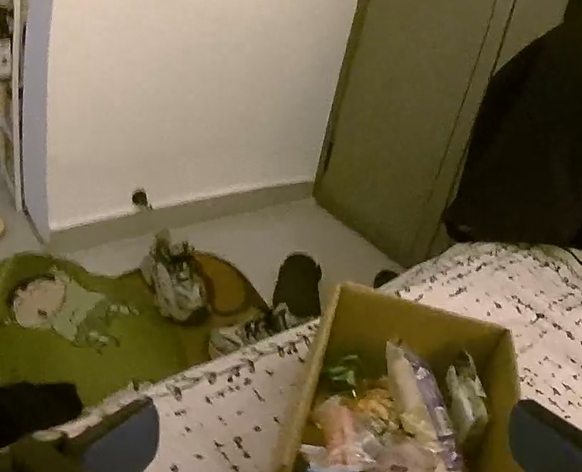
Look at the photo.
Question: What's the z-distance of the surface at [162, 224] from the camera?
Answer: Roughly 1.48 m from the viewpoint.

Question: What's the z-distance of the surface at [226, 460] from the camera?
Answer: Roughly 0.37 m from the viewpoint.

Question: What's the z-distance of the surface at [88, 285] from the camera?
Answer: Roughly 1.21 m from the viewpoint.

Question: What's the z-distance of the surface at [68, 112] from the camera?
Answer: Roughly 1.17 m from the viewpoint.

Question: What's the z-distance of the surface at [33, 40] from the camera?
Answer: Roughly 1.11 m from the viewpoint.

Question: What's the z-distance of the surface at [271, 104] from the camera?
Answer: Roughly 1.54 m from the viewpoint.

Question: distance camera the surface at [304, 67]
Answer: Estimated at 1.55 m.

